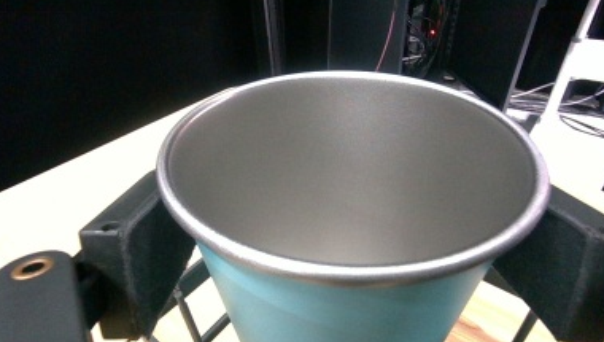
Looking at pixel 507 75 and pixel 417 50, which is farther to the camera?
pixel 417 50

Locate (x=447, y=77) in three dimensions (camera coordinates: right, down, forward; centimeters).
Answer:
(82.2, -53.0, 194.1)

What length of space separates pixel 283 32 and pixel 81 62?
0.706 m

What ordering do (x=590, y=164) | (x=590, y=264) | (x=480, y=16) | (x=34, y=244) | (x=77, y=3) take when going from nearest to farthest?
(x=590, y=264) → (x=34, y=244) → (x=77, y=3) → (x=590, y=164) → (x=480, y=16)

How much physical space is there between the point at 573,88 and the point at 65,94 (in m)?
2.074

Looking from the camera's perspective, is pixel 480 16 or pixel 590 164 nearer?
pixel 590 164

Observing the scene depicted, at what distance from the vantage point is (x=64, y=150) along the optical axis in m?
1.026

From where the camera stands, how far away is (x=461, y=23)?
1.691m

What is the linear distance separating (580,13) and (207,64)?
1.594 meters

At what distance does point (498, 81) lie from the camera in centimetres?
142.5

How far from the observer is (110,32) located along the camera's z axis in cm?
100.5

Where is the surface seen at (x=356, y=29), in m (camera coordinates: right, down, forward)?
(0.211, -0.545, 1.319)

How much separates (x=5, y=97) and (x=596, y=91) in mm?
2206

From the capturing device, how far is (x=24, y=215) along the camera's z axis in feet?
1.010

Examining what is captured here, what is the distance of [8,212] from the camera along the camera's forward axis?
0.313 metres

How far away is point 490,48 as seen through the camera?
57.77 inches

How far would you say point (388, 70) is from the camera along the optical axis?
1.365 meters
